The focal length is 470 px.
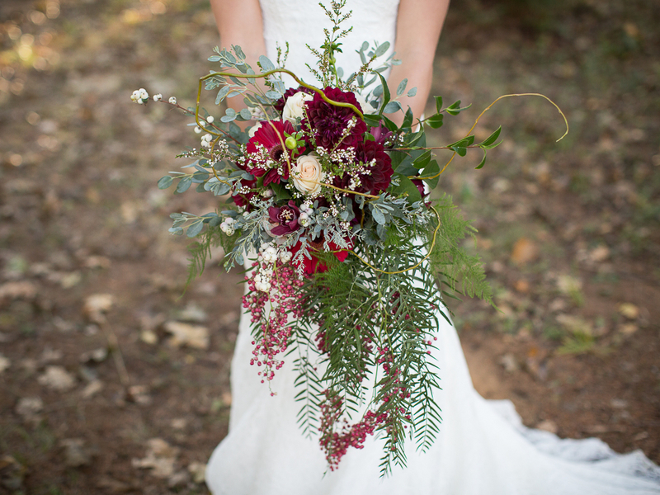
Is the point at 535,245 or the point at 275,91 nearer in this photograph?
the point at 275,91

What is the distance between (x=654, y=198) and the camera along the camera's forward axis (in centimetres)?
403

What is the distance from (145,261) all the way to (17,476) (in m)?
1.77

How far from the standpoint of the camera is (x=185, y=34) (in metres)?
6.20

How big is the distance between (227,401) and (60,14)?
6.40 metres

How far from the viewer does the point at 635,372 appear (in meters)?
2.94

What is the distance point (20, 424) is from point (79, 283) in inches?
46.2

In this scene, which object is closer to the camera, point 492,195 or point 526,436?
point 526,436

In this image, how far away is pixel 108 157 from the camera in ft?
15.3

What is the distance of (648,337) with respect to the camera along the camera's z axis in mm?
3116

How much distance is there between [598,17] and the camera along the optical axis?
19.6ft

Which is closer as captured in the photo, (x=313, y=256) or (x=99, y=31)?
(x=313, y=256)

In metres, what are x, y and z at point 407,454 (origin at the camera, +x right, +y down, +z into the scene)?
(0.31, 0.82, 1.88)

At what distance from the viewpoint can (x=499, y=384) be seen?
2.96 metres

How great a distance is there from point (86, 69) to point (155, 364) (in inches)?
171

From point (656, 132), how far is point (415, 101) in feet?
13.1

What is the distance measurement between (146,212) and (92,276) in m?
0.81

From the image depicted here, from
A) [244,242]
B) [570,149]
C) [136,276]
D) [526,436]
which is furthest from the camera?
[570,149]

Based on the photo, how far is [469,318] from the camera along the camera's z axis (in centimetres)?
334

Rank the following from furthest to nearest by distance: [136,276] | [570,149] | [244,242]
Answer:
[570,149], [136,276], [244,242]

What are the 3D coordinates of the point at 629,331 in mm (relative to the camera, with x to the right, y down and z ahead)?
(1963, 551, 3158)

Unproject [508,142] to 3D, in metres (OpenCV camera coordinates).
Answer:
(1.79, -1.05, 4.78)

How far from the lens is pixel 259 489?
204cm
